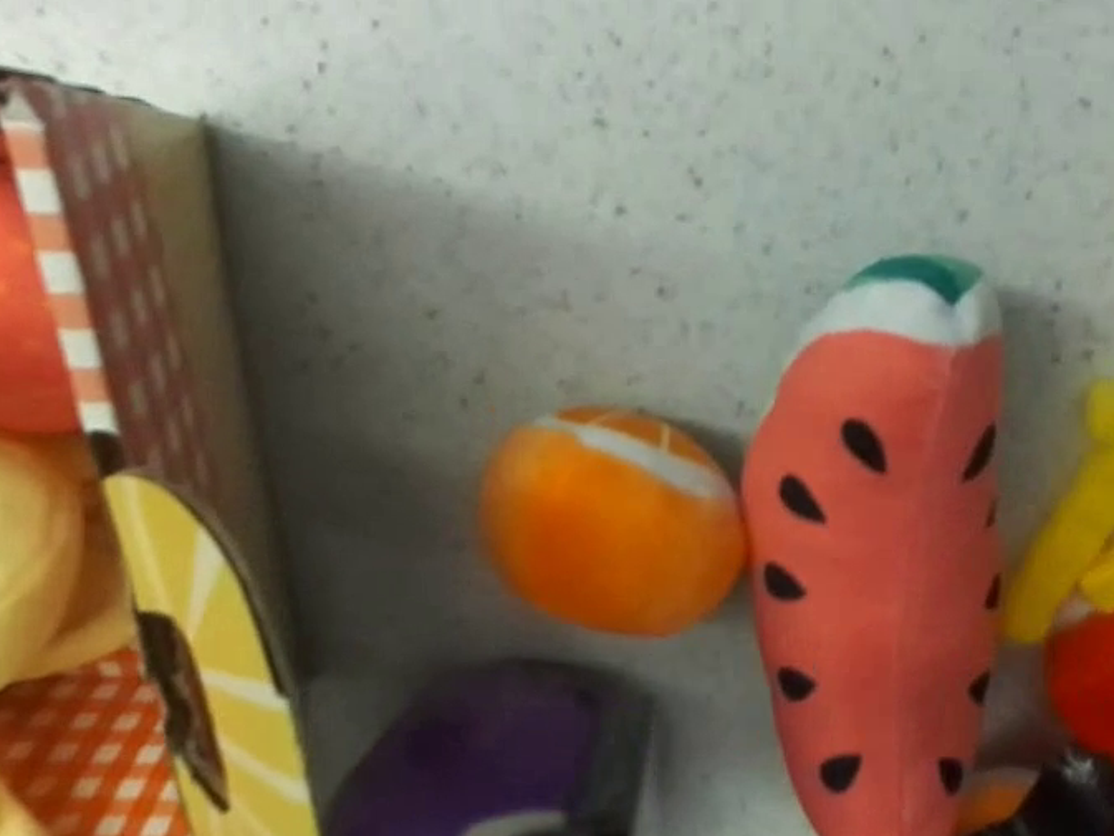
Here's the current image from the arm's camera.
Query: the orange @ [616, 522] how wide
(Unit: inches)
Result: 2 in
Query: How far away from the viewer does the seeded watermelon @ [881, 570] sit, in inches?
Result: 9 in
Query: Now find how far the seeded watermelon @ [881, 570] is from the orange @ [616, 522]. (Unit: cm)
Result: 5 cm
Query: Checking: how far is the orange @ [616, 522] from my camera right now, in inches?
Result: 9 in
